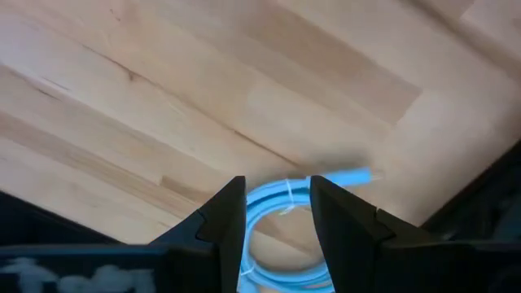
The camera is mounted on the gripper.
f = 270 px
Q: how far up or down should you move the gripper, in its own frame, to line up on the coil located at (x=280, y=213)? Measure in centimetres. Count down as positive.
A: +9.8
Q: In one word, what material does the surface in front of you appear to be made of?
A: Wood
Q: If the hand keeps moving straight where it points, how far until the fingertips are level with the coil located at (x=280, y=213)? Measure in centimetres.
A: 12.4
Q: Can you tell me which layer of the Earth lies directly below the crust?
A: The mantle
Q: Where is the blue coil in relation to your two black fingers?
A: Beneath and between them
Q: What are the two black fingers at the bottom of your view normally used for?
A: Grasping and holding objects
